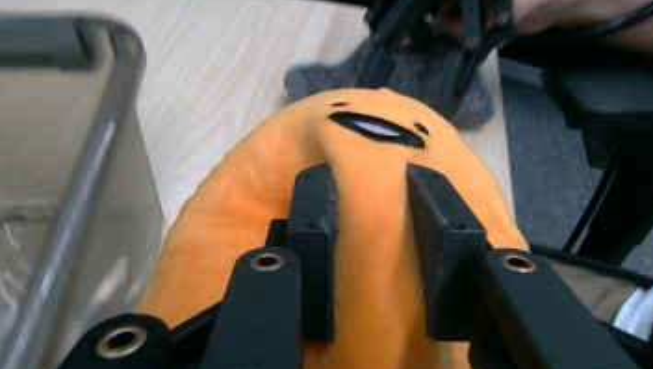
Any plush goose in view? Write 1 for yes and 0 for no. 0
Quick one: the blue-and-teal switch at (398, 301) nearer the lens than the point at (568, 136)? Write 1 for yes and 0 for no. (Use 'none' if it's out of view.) none
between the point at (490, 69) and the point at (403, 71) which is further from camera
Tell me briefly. The point at (490, 69), by depth.
